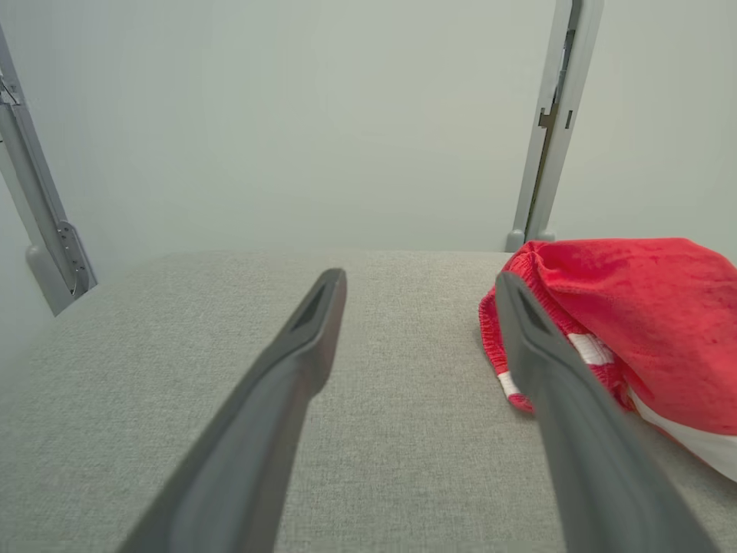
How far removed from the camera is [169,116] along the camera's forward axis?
28.83 inches

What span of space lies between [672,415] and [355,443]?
18.9 cm

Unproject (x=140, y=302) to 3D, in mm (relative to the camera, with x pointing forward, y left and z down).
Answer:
(385, 221, 25)

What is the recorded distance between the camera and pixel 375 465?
0.740 feet

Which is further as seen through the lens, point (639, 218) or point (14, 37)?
point (639, 218)

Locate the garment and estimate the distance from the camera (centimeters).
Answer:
(670, 339), 18.8 centimeters

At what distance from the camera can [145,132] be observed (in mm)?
751

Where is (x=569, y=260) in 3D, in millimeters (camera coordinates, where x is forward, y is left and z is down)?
(245, -139, -11)

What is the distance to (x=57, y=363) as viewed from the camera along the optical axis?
1.045 feet

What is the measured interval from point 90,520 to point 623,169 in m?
0.939

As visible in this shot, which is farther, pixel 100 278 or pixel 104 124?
pixel 100 278

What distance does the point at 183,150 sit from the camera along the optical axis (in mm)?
767

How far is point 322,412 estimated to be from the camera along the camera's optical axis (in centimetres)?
25.6

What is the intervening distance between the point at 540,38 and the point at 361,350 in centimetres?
66.9

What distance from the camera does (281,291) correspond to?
1.253 feet

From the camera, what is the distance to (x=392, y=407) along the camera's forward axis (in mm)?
258

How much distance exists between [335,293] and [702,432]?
0.230 meters

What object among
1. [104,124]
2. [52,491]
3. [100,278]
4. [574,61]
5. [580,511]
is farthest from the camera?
[100,278]
